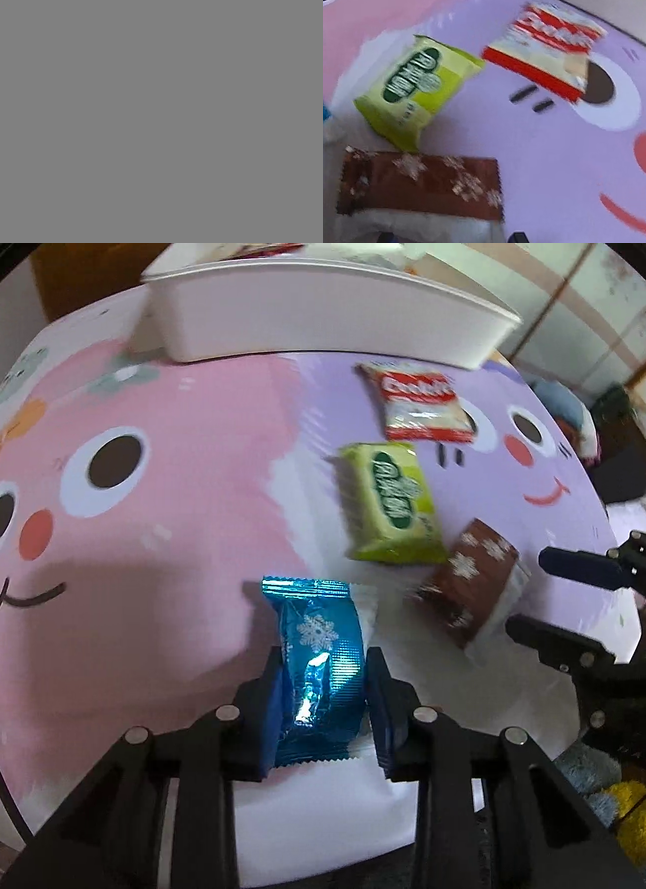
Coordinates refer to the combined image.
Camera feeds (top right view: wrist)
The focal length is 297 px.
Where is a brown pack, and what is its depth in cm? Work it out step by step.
Pixel: (422, 187)
Opposite edges: (338, 194), (503, 207)
Apparent size = √((503 − 338)² + (207 − 194)²) = 166 px
True size ≈ 8.1 cm
Distance = focal length × true size / apparent size = 297 × 8.1 / 166 = 14.5 cm
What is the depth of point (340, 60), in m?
0.191
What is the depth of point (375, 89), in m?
0.159
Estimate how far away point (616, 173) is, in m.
0.158
